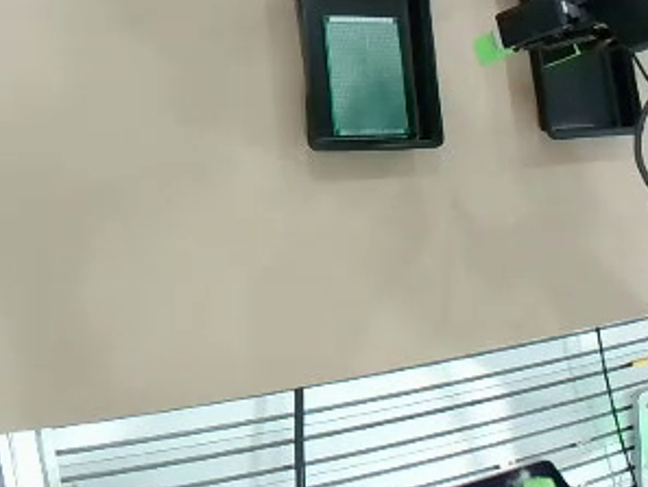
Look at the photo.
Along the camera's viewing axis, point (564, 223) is 836 millimeters out.
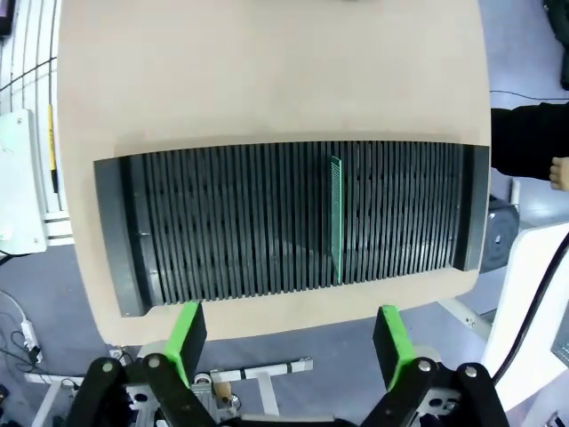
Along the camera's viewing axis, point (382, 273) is 403 millimeters out.
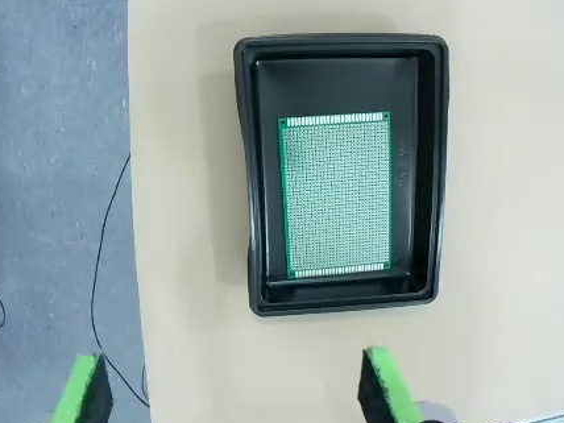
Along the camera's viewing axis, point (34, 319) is 1299 millimeters out.
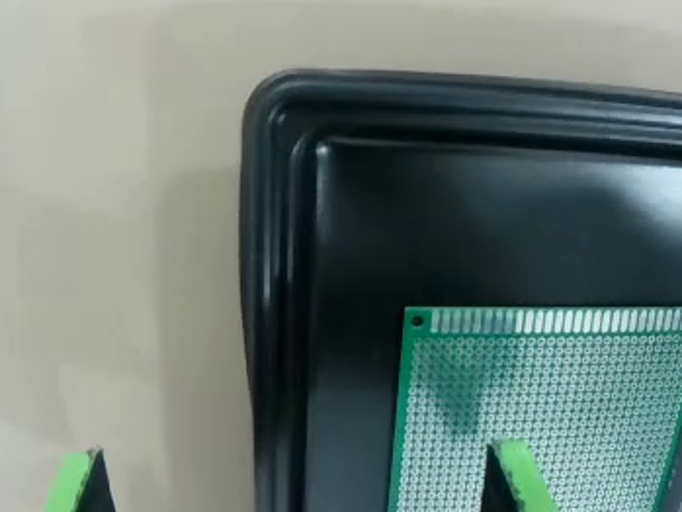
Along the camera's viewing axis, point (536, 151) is 151 millimeters out.
